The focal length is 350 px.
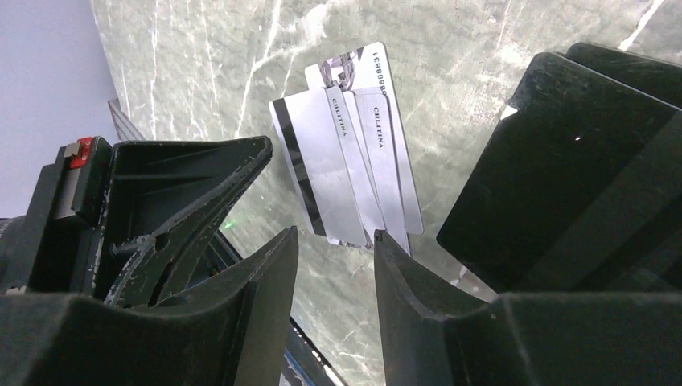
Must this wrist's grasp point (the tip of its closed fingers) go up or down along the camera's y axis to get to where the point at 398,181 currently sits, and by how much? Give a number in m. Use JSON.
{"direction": "up", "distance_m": 0.023}

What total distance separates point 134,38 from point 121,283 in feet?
0.984

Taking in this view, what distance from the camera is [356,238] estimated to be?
19.5 centimetres

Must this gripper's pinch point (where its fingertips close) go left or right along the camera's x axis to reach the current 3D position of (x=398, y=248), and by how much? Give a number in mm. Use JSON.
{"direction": "right", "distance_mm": 23}

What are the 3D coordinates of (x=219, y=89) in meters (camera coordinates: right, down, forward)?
(-0.093, -0.074, 0.253)

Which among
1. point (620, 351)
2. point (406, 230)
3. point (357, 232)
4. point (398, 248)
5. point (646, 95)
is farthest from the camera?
point (357, 232)

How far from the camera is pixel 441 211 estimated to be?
14.8cm

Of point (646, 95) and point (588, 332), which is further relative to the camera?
point (646, 95)

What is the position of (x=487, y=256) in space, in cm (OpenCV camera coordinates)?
(5.5, 2.6, 13.7)

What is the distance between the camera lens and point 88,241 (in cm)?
15.3

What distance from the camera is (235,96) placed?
240 millimetres

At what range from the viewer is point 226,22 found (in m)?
0.212

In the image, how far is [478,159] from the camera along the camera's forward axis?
123 millimetres

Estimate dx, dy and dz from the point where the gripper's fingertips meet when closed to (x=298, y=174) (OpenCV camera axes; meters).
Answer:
(-0.024, -0.029, 0.063)

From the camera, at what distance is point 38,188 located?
0.519 ft

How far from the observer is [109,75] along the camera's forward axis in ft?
1.652

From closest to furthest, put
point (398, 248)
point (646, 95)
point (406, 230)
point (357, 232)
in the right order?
1. point (646, 95)
2. point (398, 248)
3. point (406, 230)
4. point (357, 232)

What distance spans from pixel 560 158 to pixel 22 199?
0.694 m

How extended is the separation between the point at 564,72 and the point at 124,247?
181 millimetres

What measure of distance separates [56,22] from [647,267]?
595 mm

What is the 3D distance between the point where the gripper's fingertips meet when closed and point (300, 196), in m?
0.081

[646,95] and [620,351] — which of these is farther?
[646,95]

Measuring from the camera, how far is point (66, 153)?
0.554 ft

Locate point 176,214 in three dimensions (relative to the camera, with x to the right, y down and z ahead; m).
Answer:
(-0.082, 0.011, 0.168)

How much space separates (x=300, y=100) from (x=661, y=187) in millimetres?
151

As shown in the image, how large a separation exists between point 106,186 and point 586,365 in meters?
0.200

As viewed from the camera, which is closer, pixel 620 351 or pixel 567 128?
pixel 620 351
